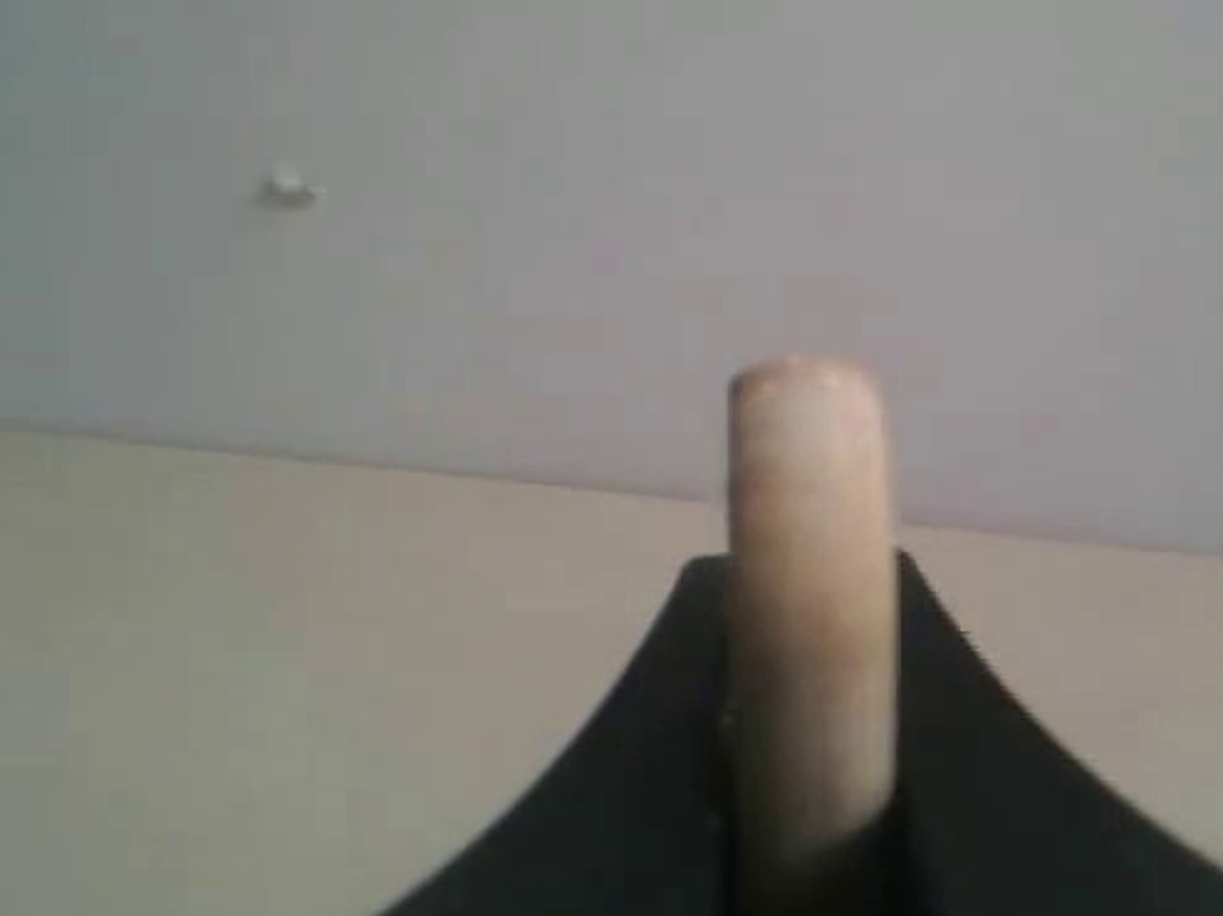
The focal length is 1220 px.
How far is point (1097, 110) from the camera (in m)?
0.39
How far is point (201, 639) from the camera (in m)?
0.42
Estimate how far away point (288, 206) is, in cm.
49.7
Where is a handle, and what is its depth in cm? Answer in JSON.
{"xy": [808, 553], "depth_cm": 8.0}
